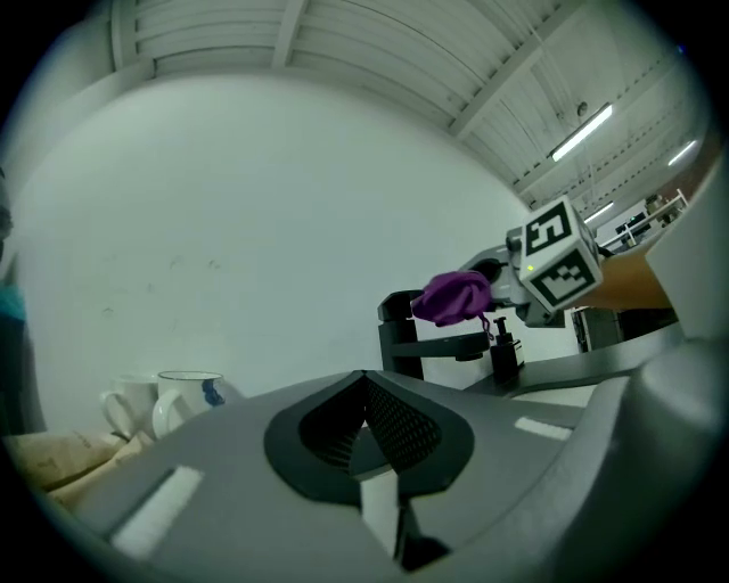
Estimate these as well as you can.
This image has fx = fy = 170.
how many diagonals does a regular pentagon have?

a regular pentagon has five diagonals.

Next, the distance between the cloth located at x=453, y=297 and point x=287, y=323. I need it in cm.

22.3

I need the actual distance from point x=481, y=289 to point x=442, y=297, not the on-screen one. I need it in cm.

4.9

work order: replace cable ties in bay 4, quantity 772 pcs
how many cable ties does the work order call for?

772 pcs

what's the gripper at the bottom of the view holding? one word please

nothing

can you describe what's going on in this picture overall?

it's a fisheye view from a gripper, facing a big white wall under a metal-beamed ceiling with strip lights. two mugs sit off to the left, and on the right an arm reaches in next to a device with black and white marker patterns and something purple at its end. there's also a black stand and a dark pump bottle near the middle right.

